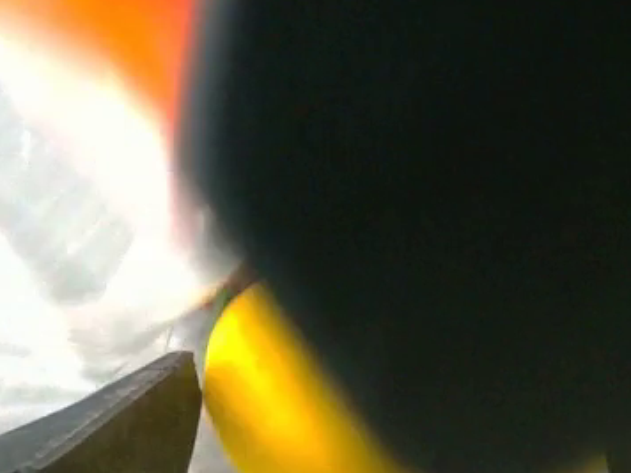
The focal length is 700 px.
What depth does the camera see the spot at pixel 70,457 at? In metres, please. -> The camera is 0.096 metres from the spot at pixel 70,457.
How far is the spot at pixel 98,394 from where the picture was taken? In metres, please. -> Maybe 0.123 metres.
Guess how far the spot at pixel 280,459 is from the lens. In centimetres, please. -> Maybe 13.6 centimetres.
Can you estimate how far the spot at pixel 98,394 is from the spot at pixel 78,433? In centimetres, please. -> The distance is about 2.2 centimetres.
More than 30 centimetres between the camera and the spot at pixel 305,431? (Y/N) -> N.
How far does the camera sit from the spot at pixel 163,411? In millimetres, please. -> It's 130 millimetres away.
